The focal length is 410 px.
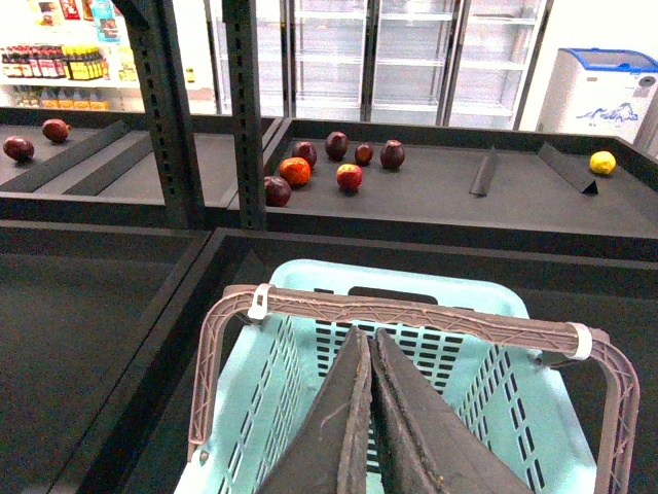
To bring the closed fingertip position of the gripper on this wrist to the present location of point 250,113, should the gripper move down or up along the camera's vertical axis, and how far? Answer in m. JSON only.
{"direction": "up", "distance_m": 0.252}

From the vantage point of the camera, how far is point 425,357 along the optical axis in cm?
52.3

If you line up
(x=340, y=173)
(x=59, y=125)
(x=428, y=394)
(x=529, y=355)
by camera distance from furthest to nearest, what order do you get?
(x=59, y=125) → (x=340, y=173) → (x=529, y=355) → (x=428, y=394)

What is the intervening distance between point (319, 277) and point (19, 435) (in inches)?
16.72

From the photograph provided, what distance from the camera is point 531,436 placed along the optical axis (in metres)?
0.359

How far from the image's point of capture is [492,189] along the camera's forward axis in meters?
1.193

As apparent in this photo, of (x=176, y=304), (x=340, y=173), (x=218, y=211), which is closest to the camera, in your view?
(x=176, y=304)

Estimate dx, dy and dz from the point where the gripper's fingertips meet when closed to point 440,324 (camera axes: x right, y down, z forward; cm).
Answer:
(6.2, 2.5, 15.9)

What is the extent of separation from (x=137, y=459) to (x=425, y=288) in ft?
1.292

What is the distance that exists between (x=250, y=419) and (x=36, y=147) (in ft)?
4.814

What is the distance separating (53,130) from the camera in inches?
55.40

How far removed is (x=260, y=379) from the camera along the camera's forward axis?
39.6 cm

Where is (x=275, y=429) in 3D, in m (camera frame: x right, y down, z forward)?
(-0.058, 0.192, 0.440)

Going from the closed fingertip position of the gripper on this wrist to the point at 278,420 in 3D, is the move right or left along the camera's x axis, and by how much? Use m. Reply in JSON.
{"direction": "left", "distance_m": 0.065}

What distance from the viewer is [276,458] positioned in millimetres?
442

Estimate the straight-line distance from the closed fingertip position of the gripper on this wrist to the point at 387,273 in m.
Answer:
0.386

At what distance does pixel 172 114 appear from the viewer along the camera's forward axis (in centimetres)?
71.7

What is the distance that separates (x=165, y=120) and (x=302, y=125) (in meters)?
0.839

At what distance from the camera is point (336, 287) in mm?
493

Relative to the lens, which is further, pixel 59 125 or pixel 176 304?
pixel 59 125

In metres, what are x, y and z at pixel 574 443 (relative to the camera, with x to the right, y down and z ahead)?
(0.184, 0.143, 0.304)

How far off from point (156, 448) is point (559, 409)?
0.442 meters

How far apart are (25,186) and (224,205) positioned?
644 millimetres

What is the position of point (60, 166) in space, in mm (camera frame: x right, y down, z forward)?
(-815, -258, 1232)

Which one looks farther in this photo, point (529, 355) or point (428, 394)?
point (529, 355)

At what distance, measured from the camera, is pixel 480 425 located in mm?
460
